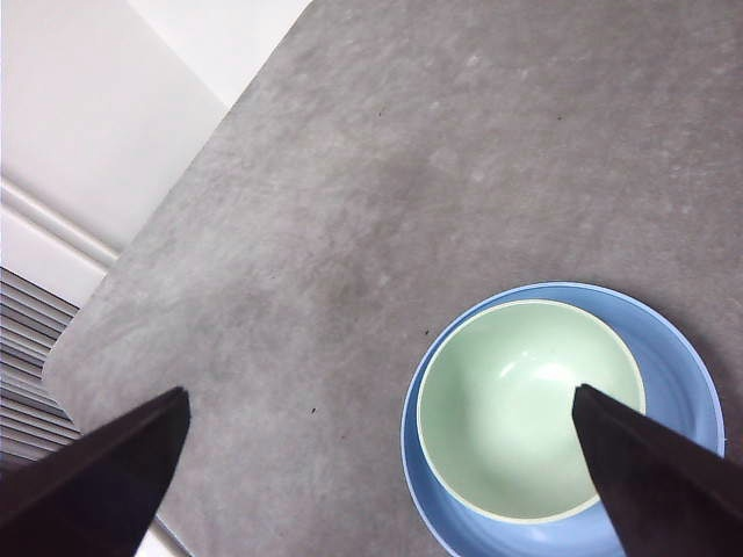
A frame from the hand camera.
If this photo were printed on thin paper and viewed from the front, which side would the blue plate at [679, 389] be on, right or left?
right

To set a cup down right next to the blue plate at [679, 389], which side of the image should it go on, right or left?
right

